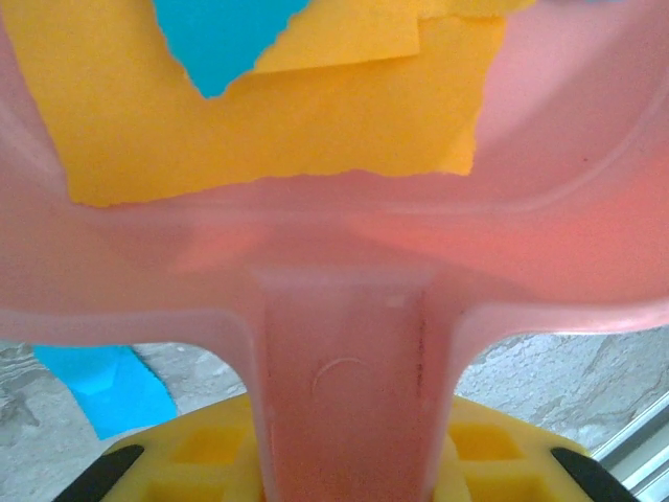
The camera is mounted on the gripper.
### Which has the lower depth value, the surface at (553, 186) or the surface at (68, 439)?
The surface at (553, 186) is closest.

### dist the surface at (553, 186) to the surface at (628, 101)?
Best guess: 0.019 m.

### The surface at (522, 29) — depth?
Somewhere near 0.072 m.

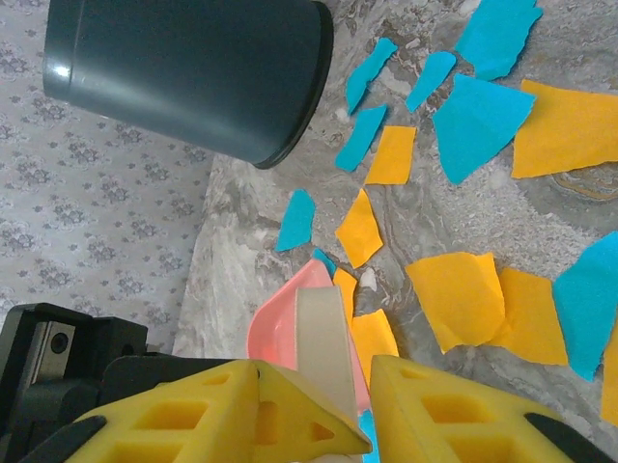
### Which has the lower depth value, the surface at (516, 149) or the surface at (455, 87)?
The surface at (516, 149) is closest.

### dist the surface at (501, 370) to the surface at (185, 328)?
Best guess: 0.610 m.

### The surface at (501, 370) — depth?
Somewhere near 0.207 m.

